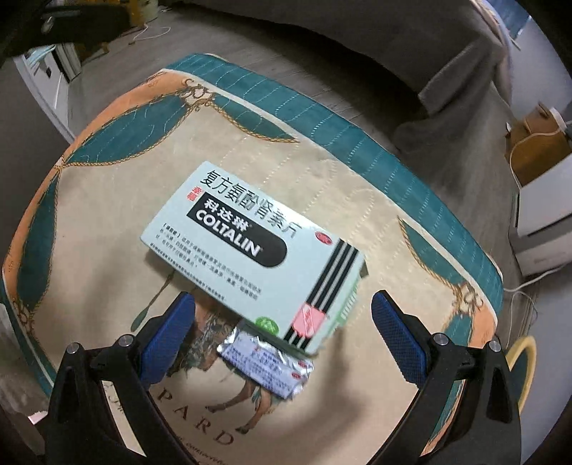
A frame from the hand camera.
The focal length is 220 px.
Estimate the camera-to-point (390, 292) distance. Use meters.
0.145 meters
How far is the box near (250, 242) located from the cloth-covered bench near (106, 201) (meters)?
0.132 meters
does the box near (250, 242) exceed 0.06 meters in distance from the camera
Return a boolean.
true
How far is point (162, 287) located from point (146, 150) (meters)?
0.118 meters
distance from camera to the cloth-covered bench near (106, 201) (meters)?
0.137 meters
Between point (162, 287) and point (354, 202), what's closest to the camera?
point (162, 287)
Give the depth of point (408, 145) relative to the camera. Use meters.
0.495 meters
